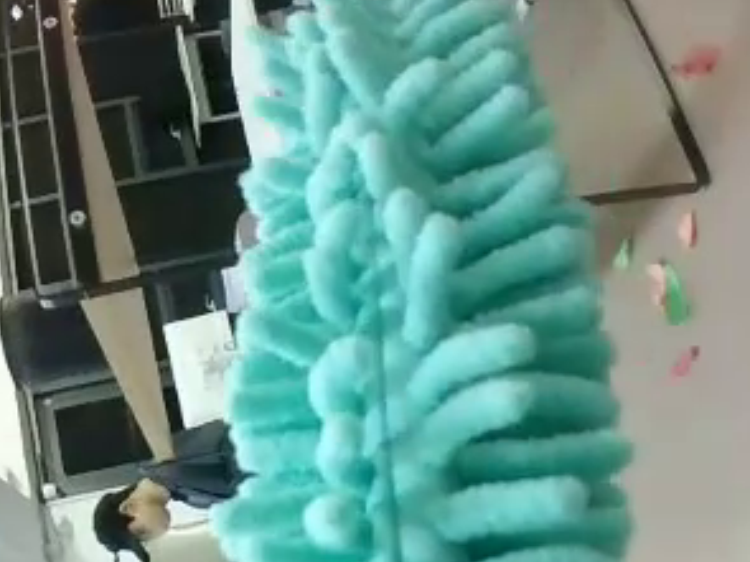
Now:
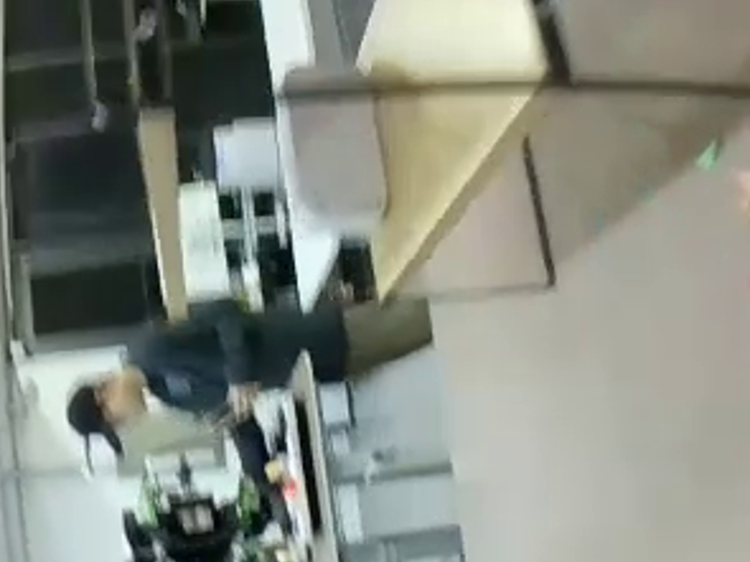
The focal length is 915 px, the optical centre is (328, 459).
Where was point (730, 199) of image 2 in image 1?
[645, 294]
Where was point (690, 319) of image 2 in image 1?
[632, 411]
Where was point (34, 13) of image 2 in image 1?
[32, 156]
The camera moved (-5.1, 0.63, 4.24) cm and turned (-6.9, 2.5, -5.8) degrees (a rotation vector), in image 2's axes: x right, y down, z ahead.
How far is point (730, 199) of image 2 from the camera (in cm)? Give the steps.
In image 1: (645, 294)
Lens distortion: too large to triangulate
Depth by eye: about 50.9 cm
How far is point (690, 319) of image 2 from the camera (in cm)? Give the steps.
In image 1: (632, 411)
Lens distortion: too large to triangulate
Depth by eye: about 58.5 cm
